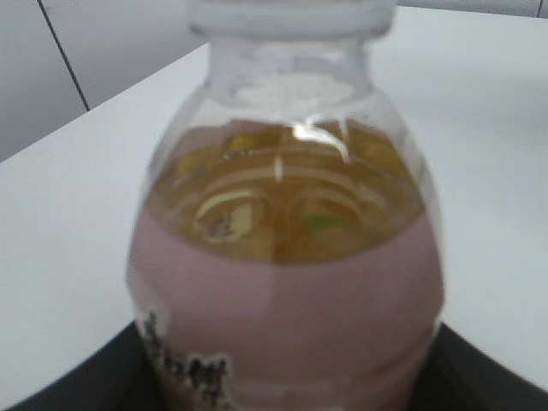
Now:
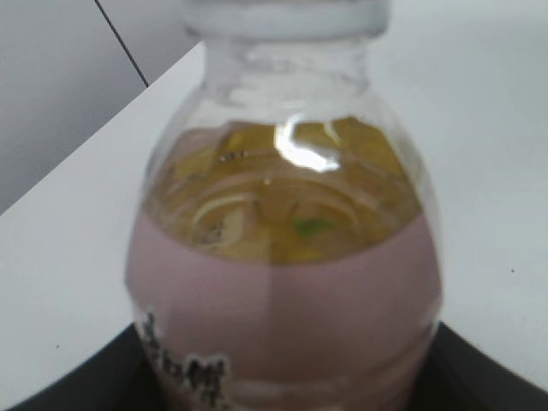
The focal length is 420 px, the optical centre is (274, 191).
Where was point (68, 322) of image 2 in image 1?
out of view
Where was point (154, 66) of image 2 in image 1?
[100, 91]
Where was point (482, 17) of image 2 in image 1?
[417, 90]
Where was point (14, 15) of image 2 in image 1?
out of view
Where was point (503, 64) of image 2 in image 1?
[433, 133]
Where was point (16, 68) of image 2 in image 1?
out of view
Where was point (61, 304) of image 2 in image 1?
out of view
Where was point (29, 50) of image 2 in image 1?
out of view
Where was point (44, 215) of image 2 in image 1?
out of view
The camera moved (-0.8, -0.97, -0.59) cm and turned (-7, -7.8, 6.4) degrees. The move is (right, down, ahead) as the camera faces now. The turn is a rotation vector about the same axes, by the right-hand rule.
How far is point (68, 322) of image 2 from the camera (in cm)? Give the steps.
In image 1: out of view, so can't triangulate
Depth by eye ≈ 31.1 cm
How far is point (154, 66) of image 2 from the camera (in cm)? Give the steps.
In image 1: (100, 91)
Lens distortion: small
Corrected for the turn = (100, 91) rotated by (7, 7.8, -6.4) degrees = (147, 58)
Parallax in y = 58 - 66 = -8 px, too small to triangulate
Depth by eye ≈ 59.8 cm
